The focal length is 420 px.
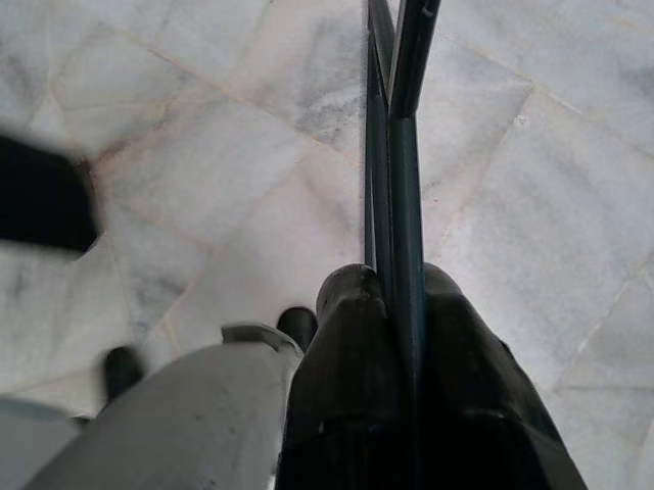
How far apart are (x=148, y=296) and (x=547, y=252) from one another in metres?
0.612

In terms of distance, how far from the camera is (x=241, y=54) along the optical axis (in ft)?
2.102

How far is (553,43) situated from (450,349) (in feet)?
2.353

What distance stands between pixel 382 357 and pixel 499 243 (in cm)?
60.3

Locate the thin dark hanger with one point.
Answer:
(392, 154)

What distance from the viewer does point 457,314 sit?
0.227 ft

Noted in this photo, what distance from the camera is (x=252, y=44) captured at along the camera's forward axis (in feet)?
2.100

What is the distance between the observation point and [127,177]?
641 mm

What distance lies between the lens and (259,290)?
62.5 cm

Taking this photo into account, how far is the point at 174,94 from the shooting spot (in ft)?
2.114

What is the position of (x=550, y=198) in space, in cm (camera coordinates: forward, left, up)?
(61.3, -33.2, 5.7)

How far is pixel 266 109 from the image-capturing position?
635mm

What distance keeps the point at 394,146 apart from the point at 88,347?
2.326ft

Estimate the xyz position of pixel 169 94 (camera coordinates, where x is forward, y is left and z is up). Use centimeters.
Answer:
(64.5, 25.4, 22.5)

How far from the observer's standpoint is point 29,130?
2.149 feet
